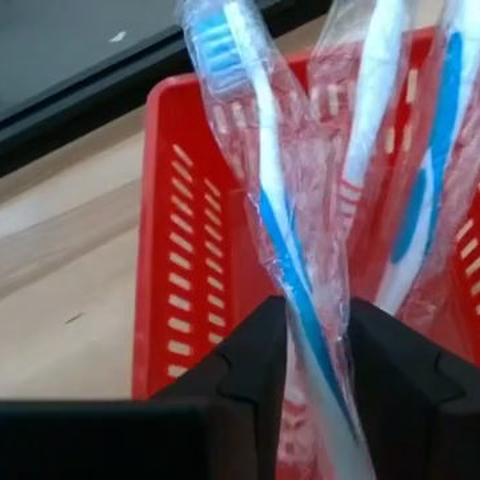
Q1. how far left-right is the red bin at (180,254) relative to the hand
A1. left: 4.1 cm

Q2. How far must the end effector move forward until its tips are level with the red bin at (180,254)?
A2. 3.4 cm

